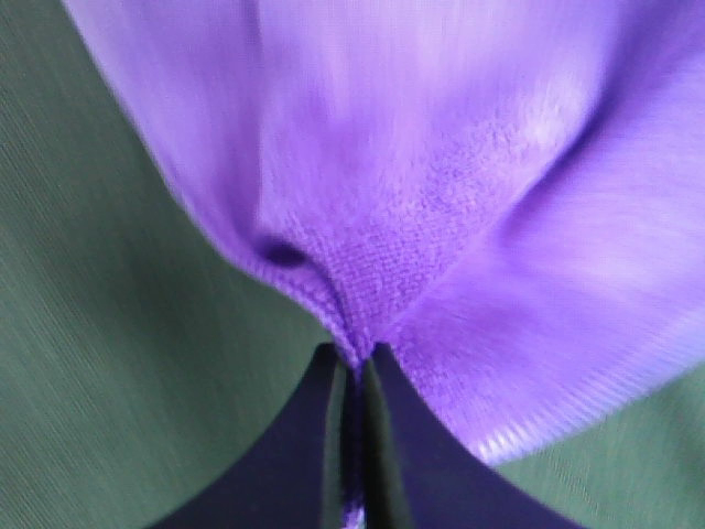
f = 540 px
The point at (539, 511) is at a depth of 61 millimetres.
The point at (94, 193) lies at roughly 185 millimetres from the camera.
Measured from the camera, the point at (118, 106) is 184 millimetres away.
The point at (700, 451) lies at a distance from the point at (118, 106) of about 278 millimetres.
